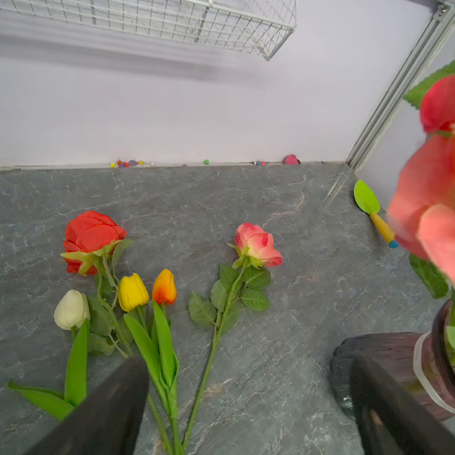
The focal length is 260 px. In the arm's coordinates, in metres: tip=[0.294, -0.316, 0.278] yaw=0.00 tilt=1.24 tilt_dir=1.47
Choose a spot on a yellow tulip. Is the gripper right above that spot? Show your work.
Yellow tulip: at (131, 289)
Where the gripper would land: (182, 444)
Offset right in the image ≈ -0.092 m
Offset up in the image ≈ 0.145 m
Image right, in the arm's axes = (cos(yaw), sin(yaw)) = (cos(0.00), sin(0.00)) = (1.000, 0.000)
Image up, in the arm's axes = (-sin(yaw), cos(yaw)) = (0.000, 1.000)
Move = offset right * image right + offset up * image up = -0.092 * (1.000, 0.000) + 0.145 * (0.000, 1.000) = (-0.092, 0.145) m
Target = tip + move = (0.294, -0.316) + (-0.092, 0.145) = (0.202, -0.171) m
Length of the move = sqrt((-0.092)^2 + 0.145^2) = 0.172 m
Lined up (within 0.02 m)? 0.172 >= 0.02, so no
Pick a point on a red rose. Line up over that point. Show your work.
Red rose: at (93, 231)
Where the gripper would land: (182, 444)
Offset right in the image ≈ -0.160 m
Offset up in the image ≈ 0.211 m
Image right, in the arm's axes = (cos(yaw), sin(yaw)) = (cos(0.00), sin(0.00)) = (1.000, 0.000)
Image up, in the arm's axes = (-sin(yaw), cos(yaw)) = (0.000, 1.000)
Move = offset right * image right + offset up * image up = -0.160 * (1.000, 0.000) + 0.211 * (0.000, 1.000) = (-0.160, 0.211) m
Target = tip + move = (0.294, -0.316) + (-0.160, 0.211) = (0.134, -0.105) m
Length of the move = sqrt((-0.160)^2 + 0.211^2) = 0.265 m
Lined up before moving (within 0.02 m)? 0.265 >= 0.02, so no
